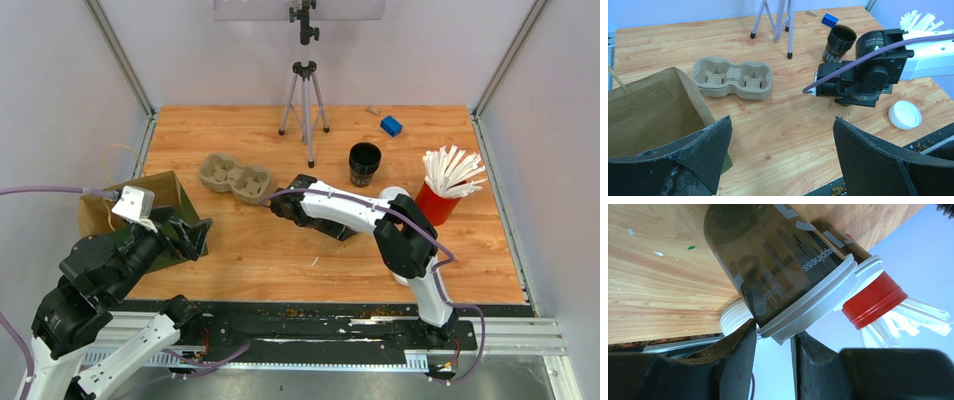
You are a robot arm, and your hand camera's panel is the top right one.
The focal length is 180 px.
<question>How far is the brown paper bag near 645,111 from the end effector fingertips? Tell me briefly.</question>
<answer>236 mm, roughly.</answer>
